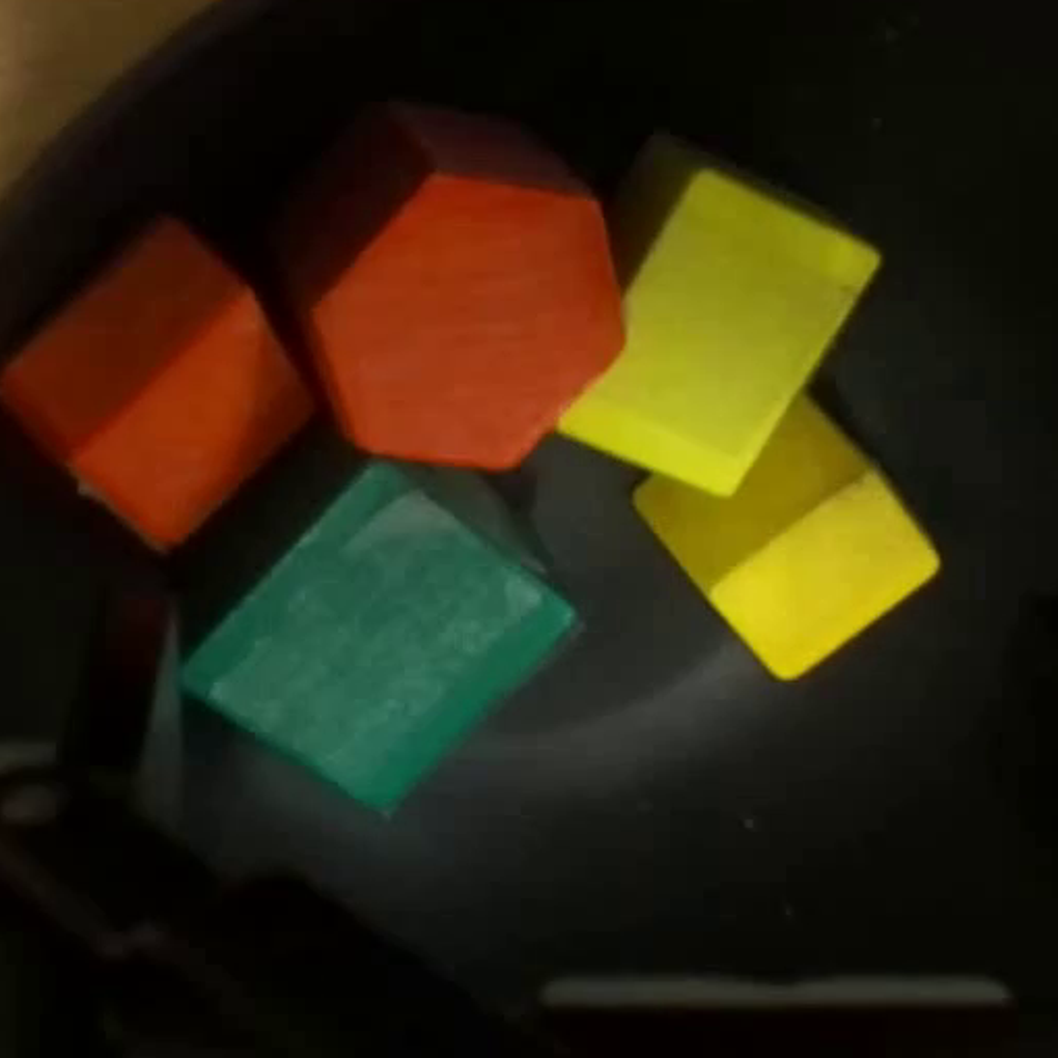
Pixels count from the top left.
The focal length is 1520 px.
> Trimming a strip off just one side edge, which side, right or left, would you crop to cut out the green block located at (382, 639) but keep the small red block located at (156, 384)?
right
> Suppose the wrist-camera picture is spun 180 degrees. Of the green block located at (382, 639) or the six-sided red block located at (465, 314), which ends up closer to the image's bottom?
the six-sided red block
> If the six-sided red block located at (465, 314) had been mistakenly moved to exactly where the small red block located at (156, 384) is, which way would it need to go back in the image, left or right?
right
